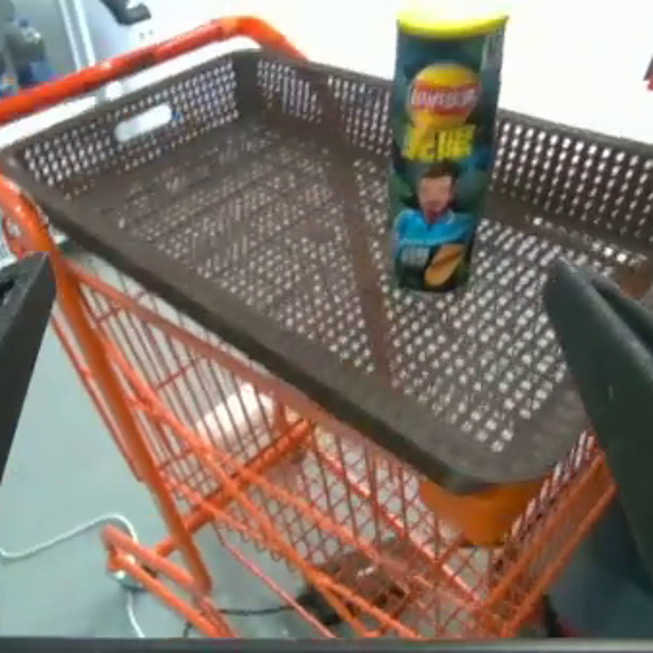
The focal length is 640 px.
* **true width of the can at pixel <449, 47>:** 2.7 in
